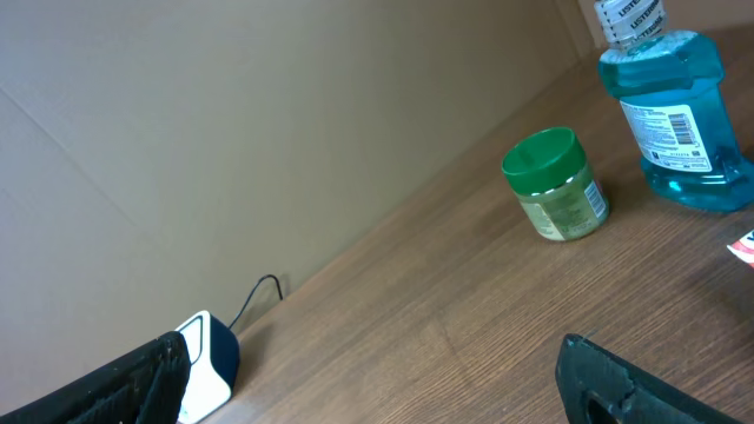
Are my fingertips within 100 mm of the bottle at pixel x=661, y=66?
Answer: No
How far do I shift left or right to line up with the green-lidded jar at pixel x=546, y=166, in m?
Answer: Right: 0.14 m
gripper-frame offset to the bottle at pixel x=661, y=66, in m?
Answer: Right: 0.18 m, up: 0.06 m and forward: 0.18 m
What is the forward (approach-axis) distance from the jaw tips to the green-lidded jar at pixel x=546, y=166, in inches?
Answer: About 9 in
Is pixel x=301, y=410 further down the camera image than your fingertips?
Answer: Yes
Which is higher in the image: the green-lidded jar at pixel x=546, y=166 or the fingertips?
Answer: The green-lidded jar at pixel x=546, y=166
